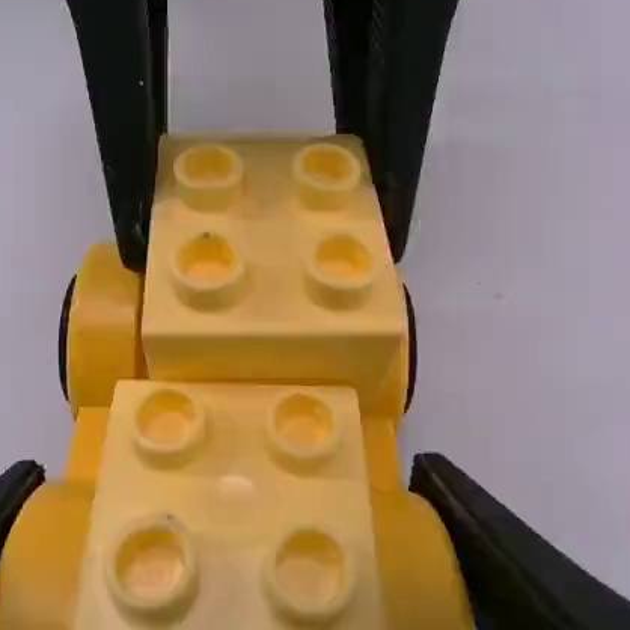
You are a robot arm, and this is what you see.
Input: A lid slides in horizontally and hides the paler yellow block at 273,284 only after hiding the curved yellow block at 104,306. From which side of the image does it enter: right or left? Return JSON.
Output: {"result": "left"}
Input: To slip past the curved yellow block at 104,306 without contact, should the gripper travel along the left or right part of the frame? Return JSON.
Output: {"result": "right"}
